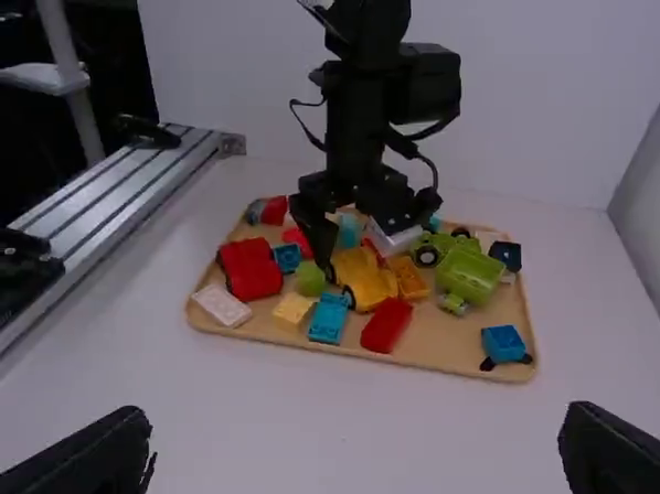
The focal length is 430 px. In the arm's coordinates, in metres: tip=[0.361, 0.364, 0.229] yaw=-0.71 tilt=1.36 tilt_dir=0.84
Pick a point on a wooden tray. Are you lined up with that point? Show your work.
Wooden tray: at (440, 358)
Spot straight below the gripper: below the picture
Gap right in the picture ≈ 0.111 m
Gap up in the picture ≈ 0.242 m
Picture right, in the arm's axes = (cos(yaw), sin(yaw)) = (cos(-0.71), sin(-0.71)) = (0.758, -0.652)
Picture up, in the arm's axes = (-sin(yaw), cos(yaw)) = (0.652, 0.758)
Move = gap right * picture right + gap up * picture up = 0.111 * (0.758, -0.652) + 0.242 * (0.652, 0.758) = (0.242, 0.111) m
Goal = tip + move = (0.361, 0.364) + (0.242, 0.111) = (0.603, 0.475) m
Distance to move = sqrt(0.242^2 + 0.111^2) = 0.266 m
Lined up (within 0.02 m)? 0.266 >= 0.02, so no
